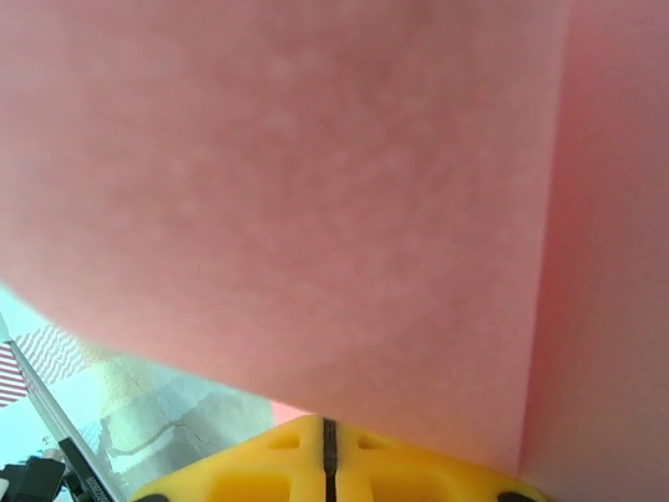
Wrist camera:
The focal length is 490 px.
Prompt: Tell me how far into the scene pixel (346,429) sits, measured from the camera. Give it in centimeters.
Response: It's roughly 8.1 centimeters from the lens.

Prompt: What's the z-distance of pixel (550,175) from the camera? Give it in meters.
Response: Pixel (550,175) sits about 0.052 meters away.

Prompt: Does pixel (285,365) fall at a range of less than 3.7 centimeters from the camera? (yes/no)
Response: no

